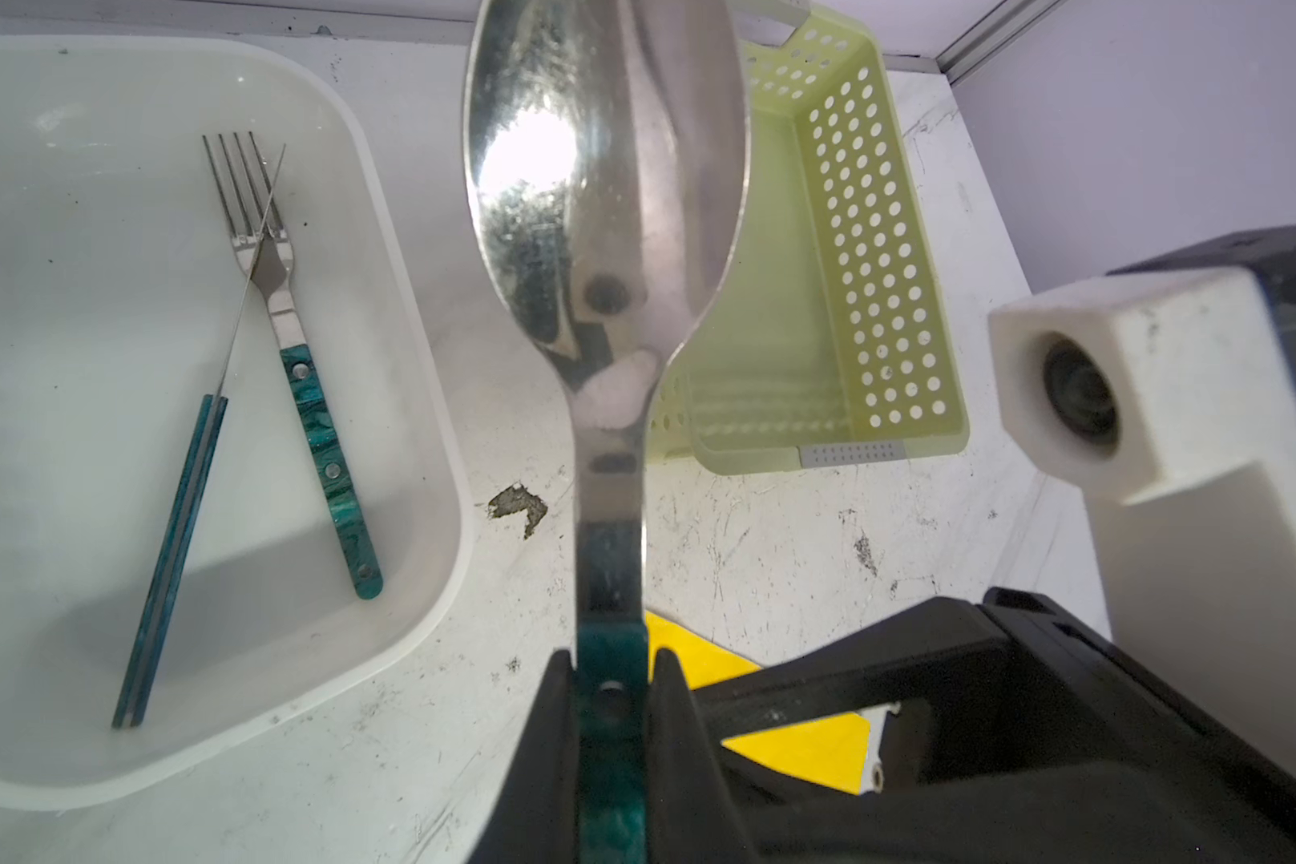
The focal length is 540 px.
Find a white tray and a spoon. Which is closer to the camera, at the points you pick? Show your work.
White tray: at (26, 318), depth ≈ 22.5 cm
Spoon: at (603, 178), depth ≈ 8.5 cm
Compare the depths: 8.5 < 22.5
Answer: spoon
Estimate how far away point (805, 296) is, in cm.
42.1
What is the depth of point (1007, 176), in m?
0.611
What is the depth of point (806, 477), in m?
0.382
